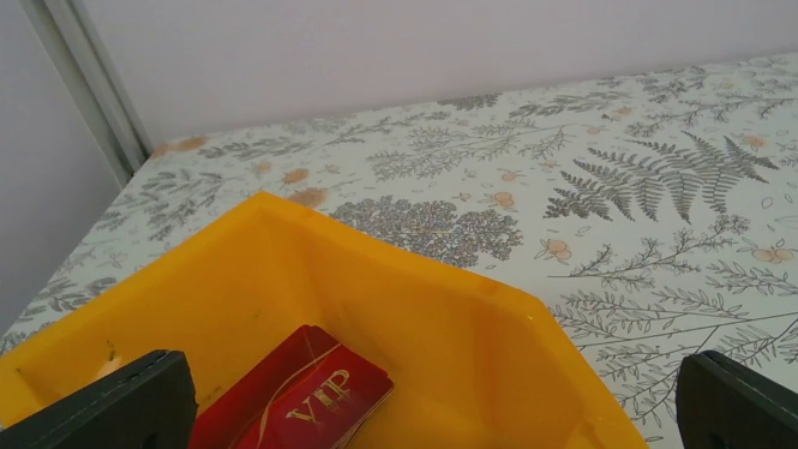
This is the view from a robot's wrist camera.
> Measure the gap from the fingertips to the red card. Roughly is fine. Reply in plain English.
Distance from the claw tips to the red card is estimated at 134 millimeters.
